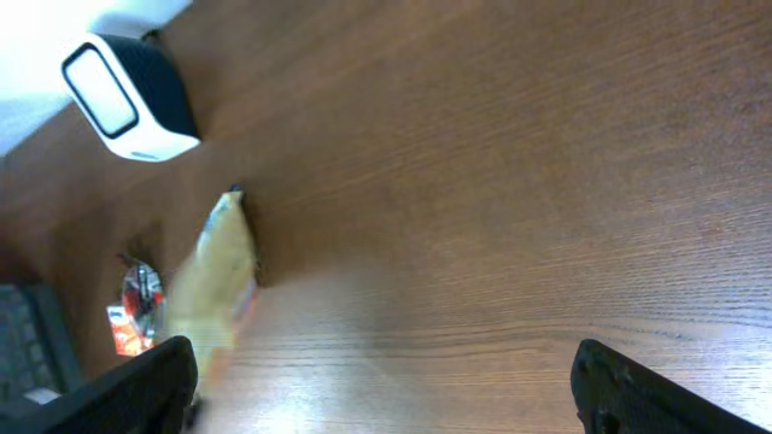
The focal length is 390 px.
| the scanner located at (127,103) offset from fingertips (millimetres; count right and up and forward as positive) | -261, 12, 331 |
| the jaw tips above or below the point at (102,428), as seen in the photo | above |
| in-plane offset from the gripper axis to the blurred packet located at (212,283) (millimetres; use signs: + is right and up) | -189, -176 |
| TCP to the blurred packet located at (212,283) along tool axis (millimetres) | 286 |
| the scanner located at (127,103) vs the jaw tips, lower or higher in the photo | higher |
